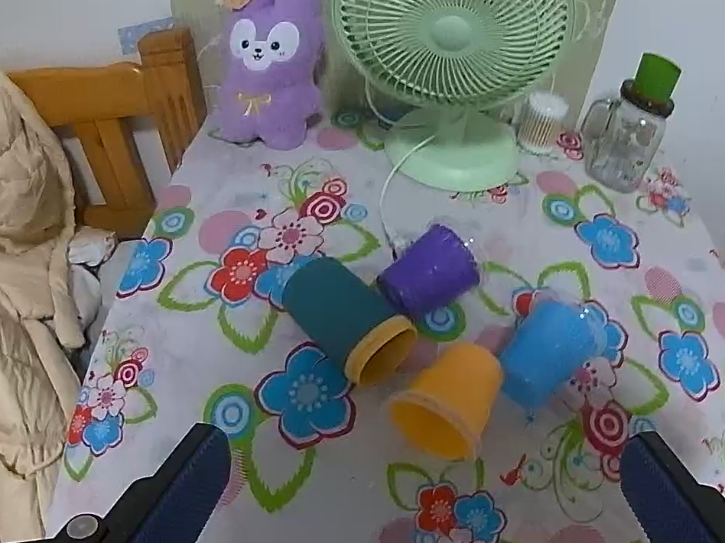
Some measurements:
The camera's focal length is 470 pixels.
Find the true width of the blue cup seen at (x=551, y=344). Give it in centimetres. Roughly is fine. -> 6 cm
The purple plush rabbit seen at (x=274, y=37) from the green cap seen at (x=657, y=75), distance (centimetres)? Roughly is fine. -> 46 cm
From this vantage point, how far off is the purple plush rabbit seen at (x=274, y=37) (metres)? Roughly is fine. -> 0.48 m
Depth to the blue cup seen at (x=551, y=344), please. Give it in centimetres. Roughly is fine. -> 36 cm
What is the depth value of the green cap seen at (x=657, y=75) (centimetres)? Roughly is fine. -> 47 cm
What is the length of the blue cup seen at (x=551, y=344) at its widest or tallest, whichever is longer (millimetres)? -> 89 mm
